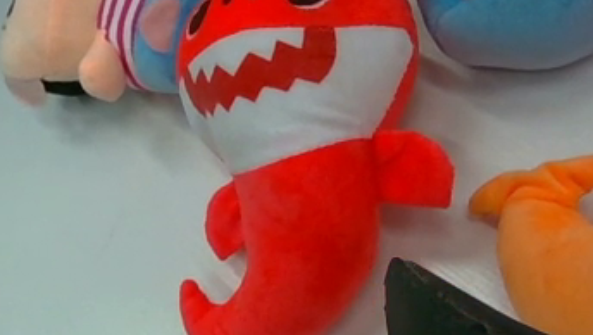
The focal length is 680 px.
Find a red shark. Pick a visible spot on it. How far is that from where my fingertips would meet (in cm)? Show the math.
Where the fingertips would meet: pixel (186, 280), depth ~ 14.9 cm
Red shark: pixel (297, 69), depth ~ 28.6 cm
Forward = object depth - fingertip depth = 28.6 - 14.9 = 13.7 cm
Right of the fingertips ~ 4.2 cm
Down from the fingertips ~ -7.0 cm
Total distance = sqrt(forward**2 + right**2 + down**2) = sqrt(13.7**2 + 4.2**2 + (-7.0)**2) = 15.9 cm
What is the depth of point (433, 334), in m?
0.116
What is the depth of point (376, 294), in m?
0.327
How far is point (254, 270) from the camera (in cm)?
30.5
